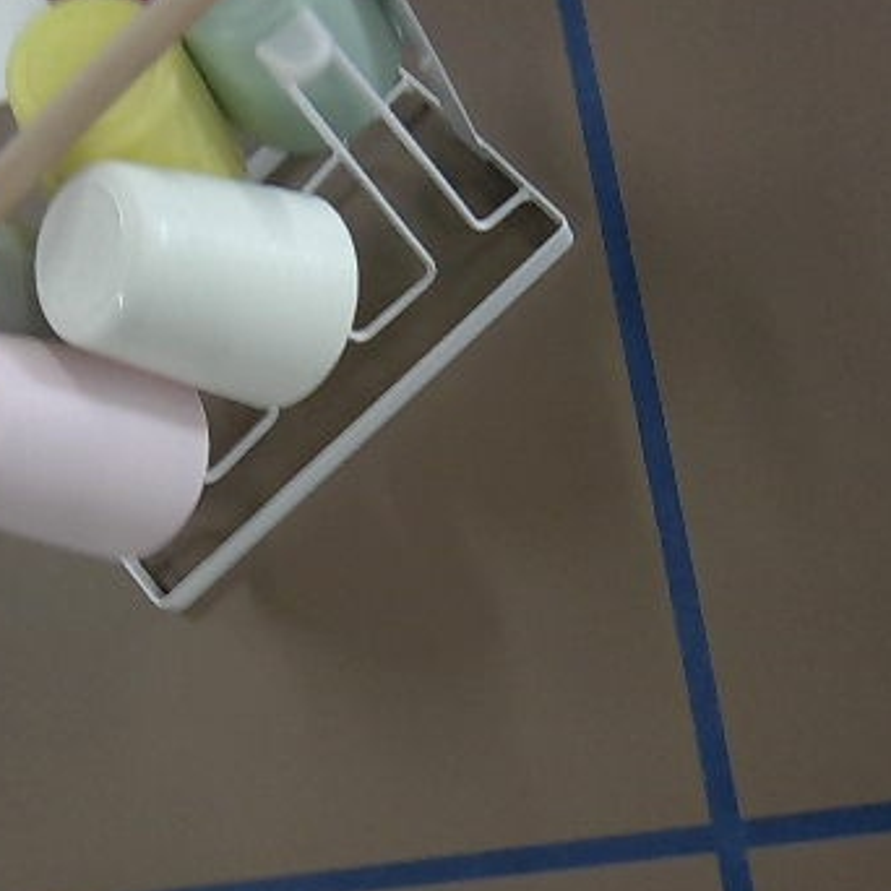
Operator: The cup at (214, 285): how wide (m)? Format: JSON
Robot: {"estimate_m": 0.063}
Operator: Give an estimate of the overall length of the cup at (214, 285). Report lengths in m. Format: JSON
Robot: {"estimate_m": 0.101}
